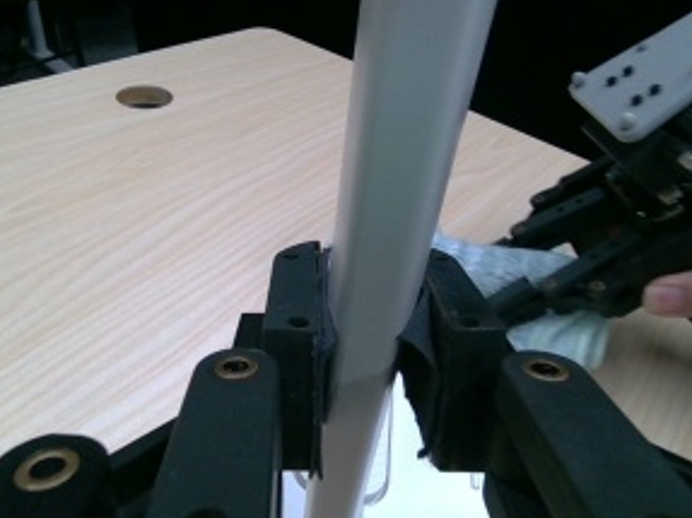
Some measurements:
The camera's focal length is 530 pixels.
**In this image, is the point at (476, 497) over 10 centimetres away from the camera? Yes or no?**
yes

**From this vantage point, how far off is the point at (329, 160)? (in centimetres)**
about 42.9 centimetres

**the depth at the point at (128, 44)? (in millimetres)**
about 2053 millimetres

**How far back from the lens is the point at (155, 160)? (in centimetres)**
about 38.9 centimetres

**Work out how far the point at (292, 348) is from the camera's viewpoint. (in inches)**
about 3.0 inches

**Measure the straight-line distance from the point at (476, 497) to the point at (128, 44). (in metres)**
about 2.265 metres

